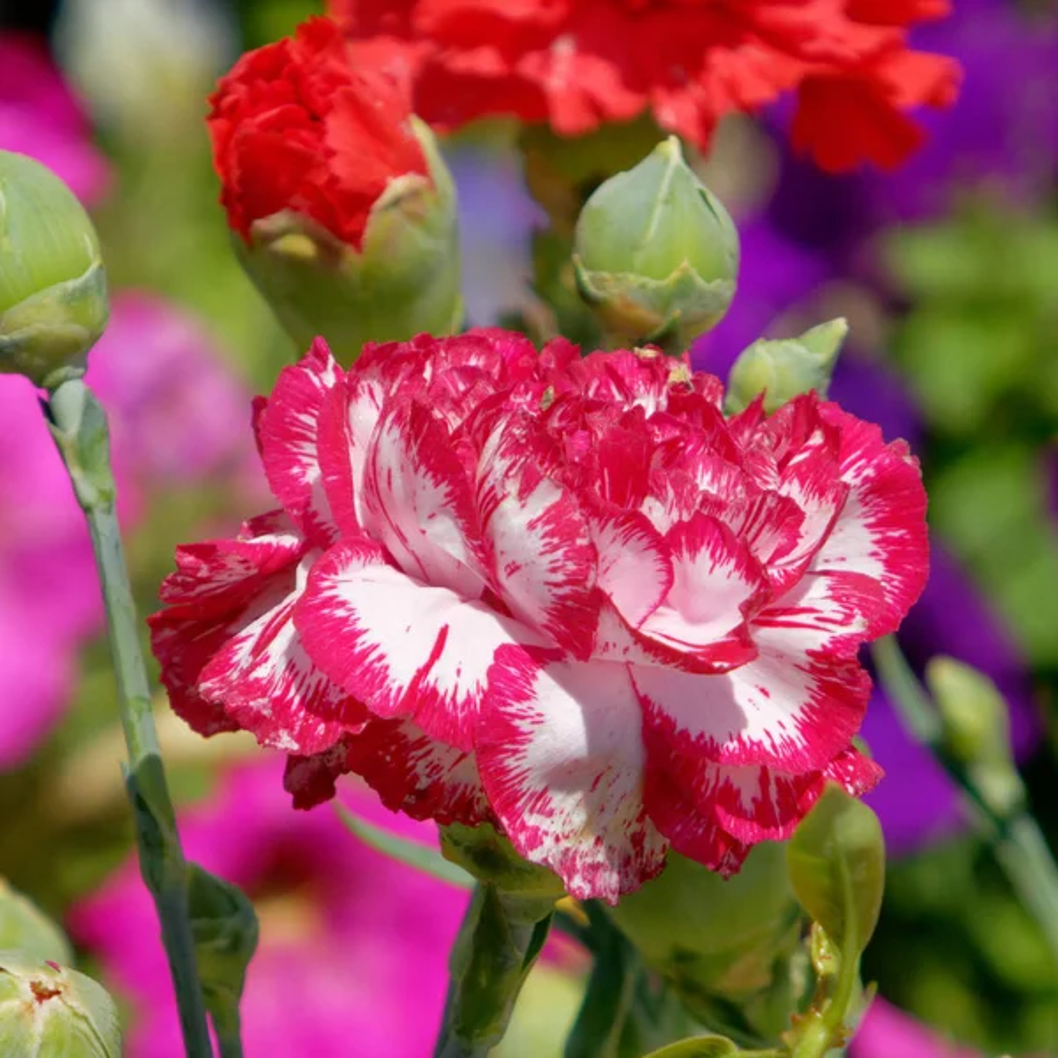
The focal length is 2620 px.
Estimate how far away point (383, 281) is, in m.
0.223
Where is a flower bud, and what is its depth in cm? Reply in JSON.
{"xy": [337, 196], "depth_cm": 21.8}
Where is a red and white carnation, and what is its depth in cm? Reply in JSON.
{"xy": [554, 600], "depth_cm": 17.4}
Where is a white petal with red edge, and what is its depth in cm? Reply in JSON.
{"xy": [570, 771], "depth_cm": 17.6}
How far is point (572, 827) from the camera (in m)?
0.176
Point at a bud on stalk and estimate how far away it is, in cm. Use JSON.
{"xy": [656, 253], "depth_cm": 21.0}
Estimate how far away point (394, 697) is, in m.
0.173
